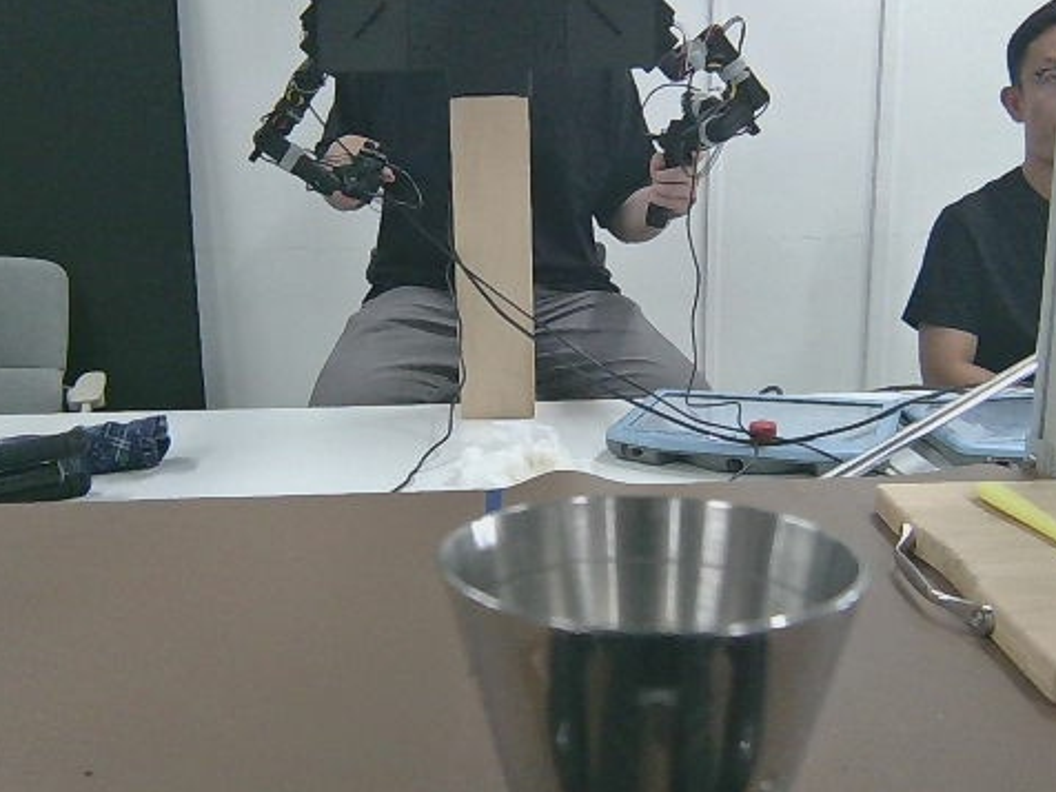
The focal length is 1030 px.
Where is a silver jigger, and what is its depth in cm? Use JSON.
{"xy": [655, 640], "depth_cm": 14.0}
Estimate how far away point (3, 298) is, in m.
2.25
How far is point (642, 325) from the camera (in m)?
1.62
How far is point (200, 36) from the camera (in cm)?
238.6
